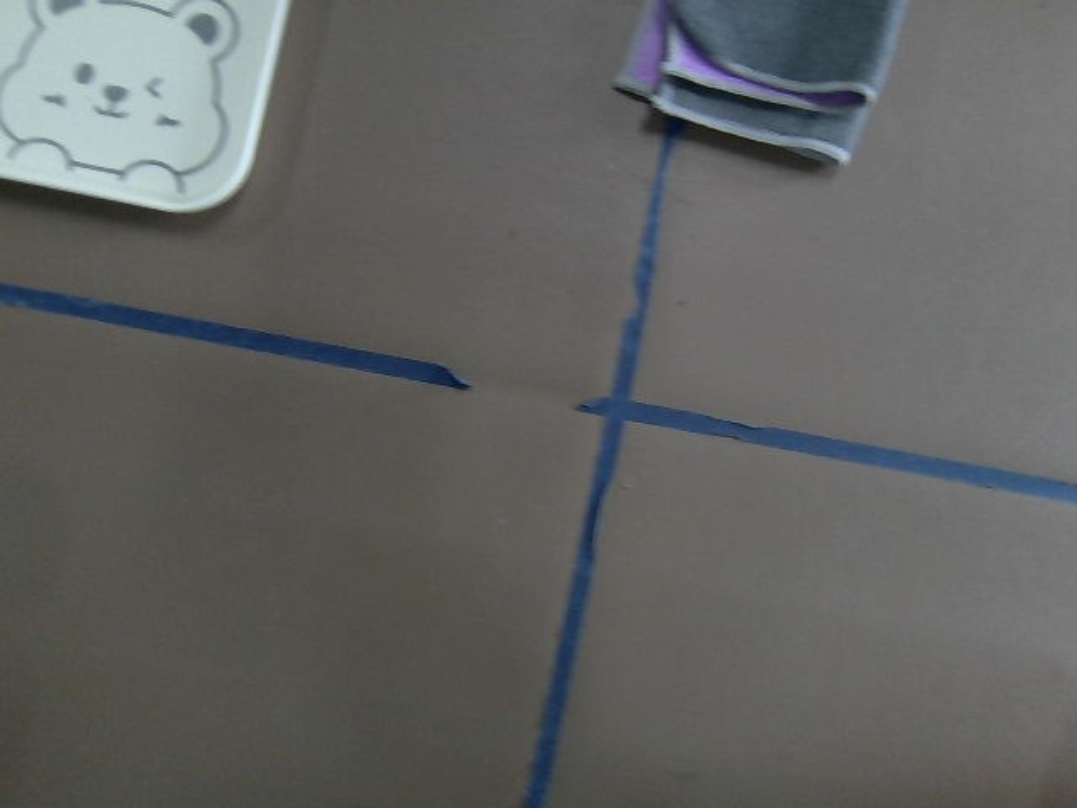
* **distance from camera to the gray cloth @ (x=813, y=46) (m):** 0.378
